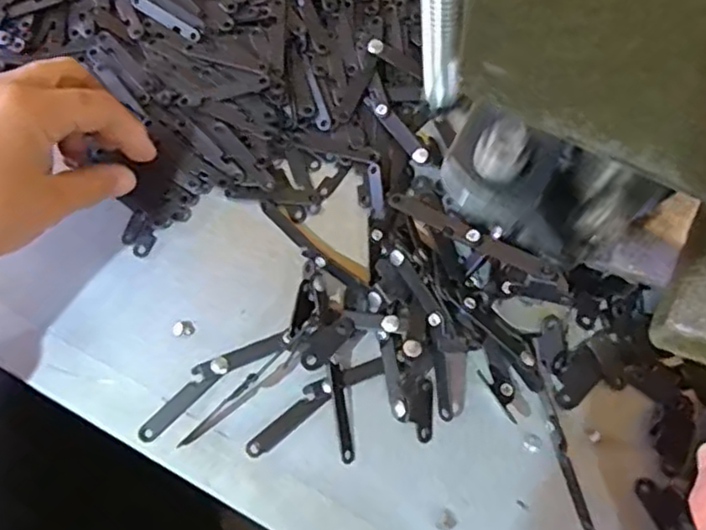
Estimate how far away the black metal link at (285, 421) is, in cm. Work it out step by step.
Opposite edges: (246, 454), (327, 385)
Actual span ≈ 5.1 cm
Apparent span = √((327 - 246)² + (454 - 385)²) = 106 px
Focal length ≈ 660 px
Depth = focal length · actual span / apparent span = 660 · 5.1 / 106 = 31.8 cm
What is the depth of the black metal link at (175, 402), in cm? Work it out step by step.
Opposite edges: (139, 438), (212, 368)
Actual span ≈ 5.0 cm
Apparent span = √((212 - 139)² + (438 - 368)²) = 101 px
Depth = focal length · actual span / apparent span = 660 · 5.0 / 101 = 32.7 cm
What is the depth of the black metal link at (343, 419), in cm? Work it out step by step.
Opposite edges: (334, 362), (349, 464)
Actual span ≈ 4.9 cm
Apparent span = √((349 - 334)² + (464 - 362)²) = 103 px
Depth = focal length · actual span / apparent span = 660 · 4.9 / 103 = 31.4 cm
